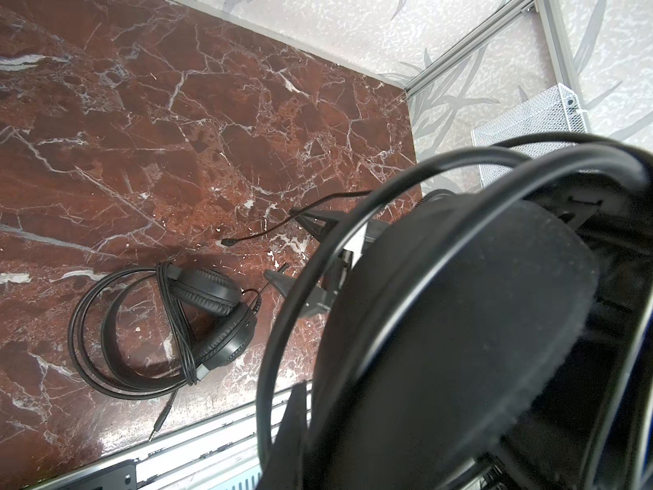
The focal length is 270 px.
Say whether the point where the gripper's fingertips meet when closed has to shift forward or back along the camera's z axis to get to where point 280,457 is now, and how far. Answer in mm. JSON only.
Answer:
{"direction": "back", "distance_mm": 34}

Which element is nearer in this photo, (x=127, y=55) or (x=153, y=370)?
(x=153, y=370)

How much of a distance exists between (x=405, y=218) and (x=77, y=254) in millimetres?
477

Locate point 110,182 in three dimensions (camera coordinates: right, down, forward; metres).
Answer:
(-0.332, -0.090, 0.409)

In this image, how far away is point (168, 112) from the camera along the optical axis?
1.552 ft

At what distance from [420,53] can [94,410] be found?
1.040 m

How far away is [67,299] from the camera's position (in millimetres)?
362

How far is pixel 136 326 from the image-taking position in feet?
1.322

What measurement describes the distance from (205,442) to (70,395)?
0.199 m

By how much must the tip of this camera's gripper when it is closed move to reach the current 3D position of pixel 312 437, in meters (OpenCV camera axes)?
(0.001, -0.008, -0.029)

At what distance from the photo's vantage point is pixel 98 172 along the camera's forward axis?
0.403m

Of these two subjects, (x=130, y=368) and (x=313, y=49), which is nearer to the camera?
(x=130, y=368)

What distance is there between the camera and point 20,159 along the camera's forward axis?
35.5 cm

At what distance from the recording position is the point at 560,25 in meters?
0.622

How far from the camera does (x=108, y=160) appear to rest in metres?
0.412

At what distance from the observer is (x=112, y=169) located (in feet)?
1.353

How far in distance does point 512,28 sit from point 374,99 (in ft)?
1.175

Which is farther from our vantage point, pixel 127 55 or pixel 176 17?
pixel 176 17

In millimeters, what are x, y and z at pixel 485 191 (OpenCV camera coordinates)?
(37, -12, 66)

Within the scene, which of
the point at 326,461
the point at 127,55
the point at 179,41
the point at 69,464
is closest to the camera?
the point at 326,461

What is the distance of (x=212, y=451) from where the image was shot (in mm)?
436

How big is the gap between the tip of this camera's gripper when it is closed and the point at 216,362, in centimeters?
34.5

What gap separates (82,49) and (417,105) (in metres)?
0.880

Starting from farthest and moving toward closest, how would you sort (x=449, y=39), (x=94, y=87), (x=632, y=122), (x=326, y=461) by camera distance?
(x=449, y=39)
(x=632, y=122)
(x=94, y=87)
(x=326, y=461)

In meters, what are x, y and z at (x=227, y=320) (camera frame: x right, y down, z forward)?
(-0.143, 0.102, 0.392)

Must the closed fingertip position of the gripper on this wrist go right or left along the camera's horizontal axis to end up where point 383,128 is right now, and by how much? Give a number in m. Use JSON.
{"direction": "right", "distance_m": 0.168}

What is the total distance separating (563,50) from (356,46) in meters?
0.465
